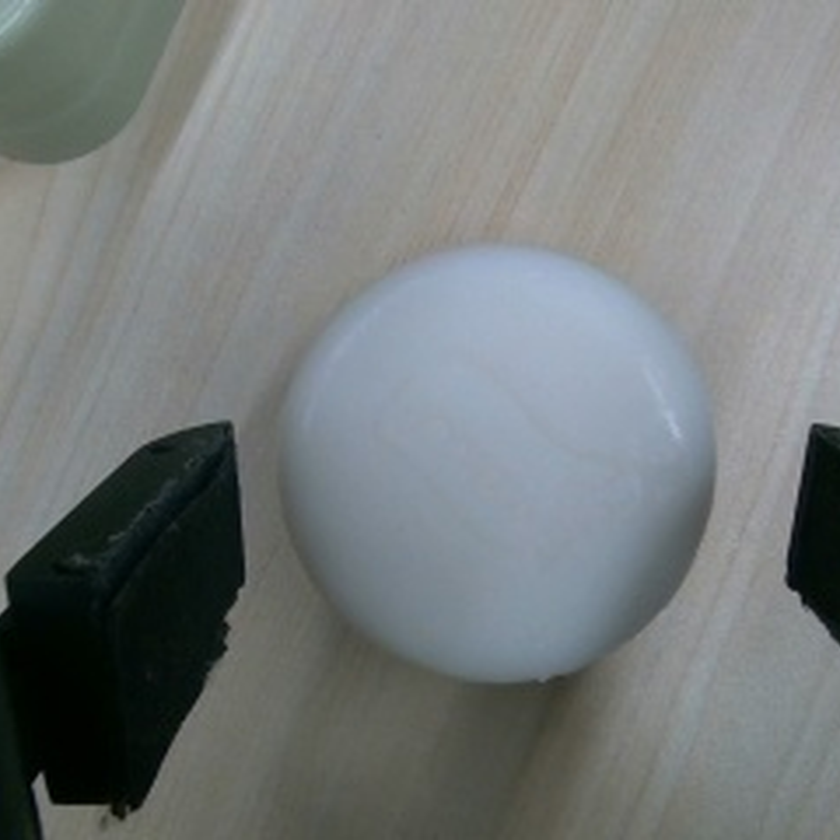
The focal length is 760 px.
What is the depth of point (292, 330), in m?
0.144
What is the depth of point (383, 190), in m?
0.145
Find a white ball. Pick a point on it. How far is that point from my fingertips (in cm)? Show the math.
Where the fingertips would meet: pixel (516, 470), depth ≈ 11.4 cm
White ball: pixel (498, 460), depth ≈ 10.8 cm
Ahead = object depth - fingertip depth = 10.8 - 11.4 = -0.6 cm
Right of the fingertips ≈ -0.3 cm
Down from the fingertips ≈ -0.2 cm
Total distance = sqrt(ahead^2 + right^2 + down^2) = sqrt((-0.6)^2 + (-0.3)^2 + (-0.2)^2) = 0.7 cm
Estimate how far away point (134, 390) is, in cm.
14.4
